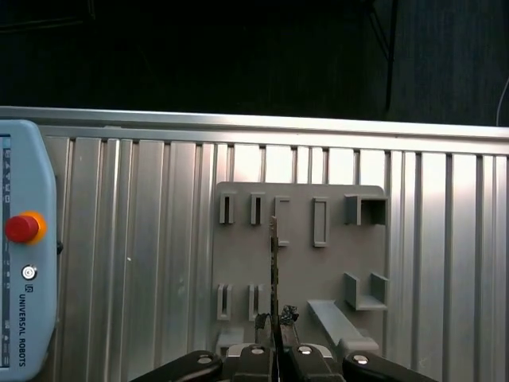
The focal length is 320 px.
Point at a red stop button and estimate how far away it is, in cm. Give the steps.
Location: (21, 228)
Opposite edges: (22, 216), (22, 242)
Size in the image = 242 − 216 = 26 px
Physical size ≈ 2.8 cm
Depth = focal length × physical size ÷ size in the image = 320 × 2.8 ÷ 26 = 34.5 cm
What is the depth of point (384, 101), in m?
1.194
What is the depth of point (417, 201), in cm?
39.8
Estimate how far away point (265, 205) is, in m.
0.366
